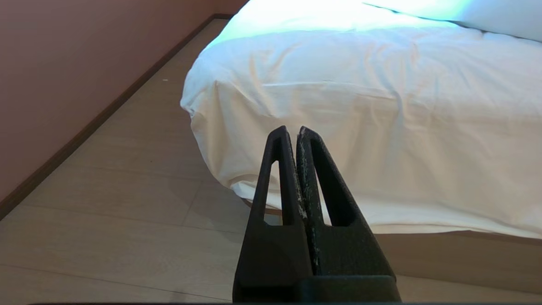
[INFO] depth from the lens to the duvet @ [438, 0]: 61.5 cm.
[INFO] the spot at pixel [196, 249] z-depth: 85.8 cm.
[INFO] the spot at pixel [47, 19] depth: 102.4 cm.
